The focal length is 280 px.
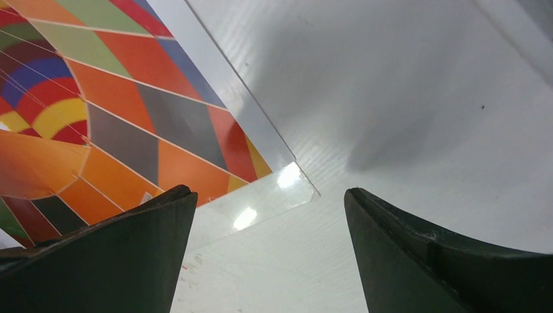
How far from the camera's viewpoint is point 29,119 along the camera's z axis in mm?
192

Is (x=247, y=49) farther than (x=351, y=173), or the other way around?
(x=351, y=173)

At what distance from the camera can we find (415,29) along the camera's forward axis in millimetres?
122

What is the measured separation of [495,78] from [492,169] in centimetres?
4.8

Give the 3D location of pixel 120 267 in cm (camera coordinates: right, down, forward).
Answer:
(-4.3, 3.1, 7.8)

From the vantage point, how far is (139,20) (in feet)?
0.47

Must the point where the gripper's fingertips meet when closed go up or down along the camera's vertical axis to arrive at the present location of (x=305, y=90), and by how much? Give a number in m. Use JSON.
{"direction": "up", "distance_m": 0.052}

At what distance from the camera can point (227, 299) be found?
0.830 feet

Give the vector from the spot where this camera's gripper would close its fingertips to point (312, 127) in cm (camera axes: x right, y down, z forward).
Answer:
(2.3, -3.4, 0.5)

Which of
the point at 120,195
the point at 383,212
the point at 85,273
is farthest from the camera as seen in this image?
the point at 120,195

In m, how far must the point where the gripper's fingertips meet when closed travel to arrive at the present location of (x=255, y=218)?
0.05

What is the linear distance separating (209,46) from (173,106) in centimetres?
4.3

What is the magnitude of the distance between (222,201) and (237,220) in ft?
0.06

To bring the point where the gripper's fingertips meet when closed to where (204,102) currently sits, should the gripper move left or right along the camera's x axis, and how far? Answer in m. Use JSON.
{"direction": "left", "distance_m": 0.036}

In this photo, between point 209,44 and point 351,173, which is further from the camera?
point 351,173

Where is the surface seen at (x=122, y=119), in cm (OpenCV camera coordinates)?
(-9.5, -2.3, 17.7)

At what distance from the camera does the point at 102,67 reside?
0.16 metres

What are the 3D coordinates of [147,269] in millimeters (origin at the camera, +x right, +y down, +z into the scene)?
(-43, 38, 95)

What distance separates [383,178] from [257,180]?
75 millimetres

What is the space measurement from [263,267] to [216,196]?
2.83 inches

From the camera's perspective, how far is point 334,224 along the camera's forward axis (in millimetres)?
185

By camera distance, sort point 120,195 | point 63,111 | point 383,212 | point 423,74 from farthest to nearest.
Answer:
1. point 120,195
2. point 63,111
3. point 423,74
4. point 383,212

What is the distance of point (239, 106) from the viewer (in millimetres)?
157

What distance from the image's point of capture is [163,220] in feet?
0.36

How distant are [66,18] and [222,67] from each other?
0.09m

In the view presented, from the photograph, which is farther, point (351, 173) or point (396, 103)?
point (351, 173)

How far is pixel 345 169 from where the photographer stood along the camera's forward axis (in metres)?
0.16
